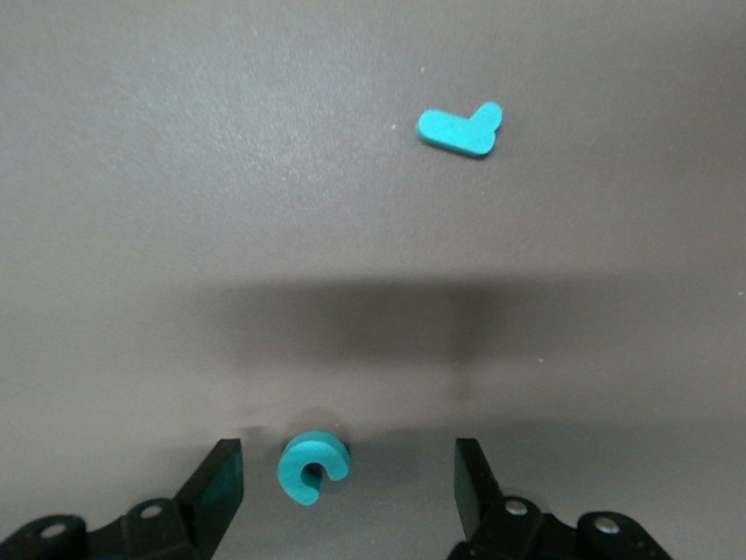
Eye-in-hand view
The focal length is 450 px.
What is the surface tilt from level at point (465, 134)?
1 degree.
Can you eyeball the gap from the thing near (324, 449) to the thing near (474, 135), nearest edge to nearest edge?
10.6 cm.
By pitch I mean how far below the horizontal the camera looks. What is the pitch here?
81 degrees.
